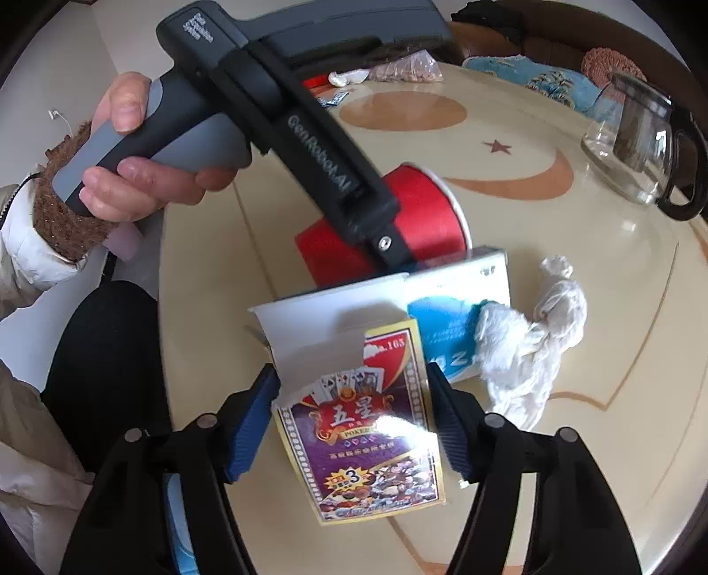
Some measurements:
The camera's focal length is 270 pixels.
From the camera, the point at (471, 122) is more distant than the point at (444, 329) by 17.3 cm.
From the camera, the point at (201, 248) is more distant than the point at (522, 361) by 14.0 cm.
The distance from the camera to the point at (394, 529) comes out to 10.2 cm.
